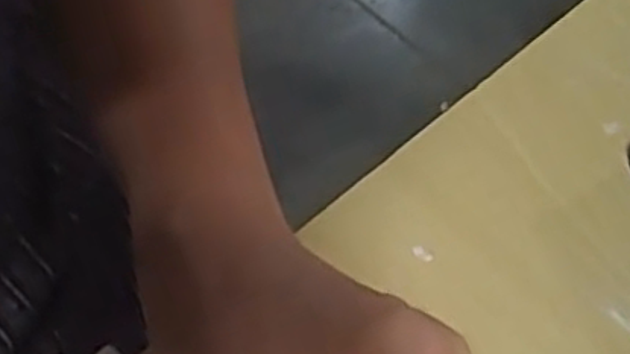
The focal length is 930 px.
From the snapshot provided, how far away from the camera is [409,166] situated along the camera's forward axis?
366 millimetres

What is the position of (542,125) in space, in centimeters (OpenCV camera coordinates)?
(9.2, -2.1, 37.5)

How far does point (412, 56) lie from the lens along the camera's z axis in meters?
1.465

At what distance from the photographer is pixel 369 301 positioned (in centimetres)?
23.1

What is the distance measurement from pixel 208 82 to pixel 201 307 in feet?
0.270

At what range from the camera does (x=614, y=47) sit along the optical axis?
39.8 cm

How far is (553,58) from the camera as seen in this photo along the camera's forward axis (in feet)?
1.296

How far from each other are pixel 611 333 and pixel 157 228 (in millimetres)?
172

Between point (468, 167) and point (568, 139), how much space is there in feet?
0.143

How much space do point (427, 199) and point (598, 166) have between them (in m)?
0.070

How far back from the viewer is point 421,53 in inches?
57.68

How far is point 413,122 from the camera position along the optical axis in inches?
56.17

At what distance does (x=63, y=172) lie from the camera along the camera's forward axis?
0.501 meters

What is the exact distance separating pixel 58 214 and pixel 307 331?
0.312m

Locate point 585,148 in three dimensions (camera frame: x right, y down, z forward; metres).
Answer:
(0.108, -0.012, 0.369)

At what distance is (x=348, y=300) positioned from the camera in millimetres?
232

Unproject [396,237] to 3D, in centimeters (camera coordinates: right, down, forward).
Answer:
(3.2, 2.3, 35.5)
